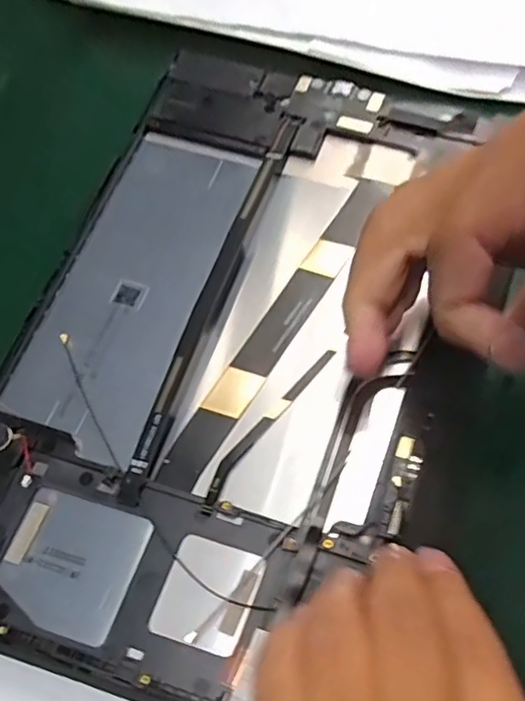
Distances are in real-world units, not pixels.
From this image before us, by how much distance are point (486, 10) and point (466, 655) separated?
13.86 inches

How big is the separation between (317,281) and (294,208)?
0.036 meters

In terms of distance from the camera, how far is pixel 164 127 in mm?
267

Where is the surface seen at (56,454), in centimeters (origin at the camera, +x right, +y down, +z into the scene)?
(-6.7, 3.8, 19.7)

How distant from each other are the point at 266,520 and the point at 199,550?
23 mm

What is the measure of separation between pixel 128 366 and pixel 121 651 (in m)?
0.098

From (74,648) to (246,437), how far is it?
0.083 meters

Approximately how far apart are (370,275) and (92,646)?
13.7 cm

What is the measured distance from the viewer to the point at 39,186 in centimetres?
32.5

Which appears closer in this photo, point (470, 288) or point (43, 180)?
point (470, 288)

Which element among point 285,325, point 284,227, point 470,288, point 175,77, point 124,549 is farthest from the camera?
point 175,77

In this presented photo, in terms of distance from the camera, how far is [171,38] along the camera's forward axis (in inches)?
12.65

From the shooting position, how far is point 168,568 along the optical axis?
17.4cm

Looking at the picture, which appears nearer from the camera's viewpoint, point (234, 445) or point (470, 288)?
point (470, 288)

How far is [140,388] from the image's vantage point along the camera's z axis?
0.688 feet

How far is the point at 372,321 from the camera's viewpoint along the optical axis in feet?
0.571

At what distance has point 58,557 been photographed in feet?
0.591

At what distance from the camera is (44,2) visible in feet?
1.120

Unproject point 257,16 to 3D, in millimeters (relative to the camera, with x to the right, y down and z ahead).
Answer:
(2, -181, 394)

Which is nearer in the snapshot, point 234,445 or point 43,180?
point 234,445

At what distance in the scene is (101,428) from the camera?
20.1cm

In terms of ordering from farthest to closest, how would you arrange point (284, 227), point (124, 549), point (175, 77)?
1. point (175, 77)
2. point (284, 227)
3. point (124, 549)

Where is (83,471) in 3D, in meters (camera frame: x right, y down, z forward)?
(-0.058, 0.043, 0.193)
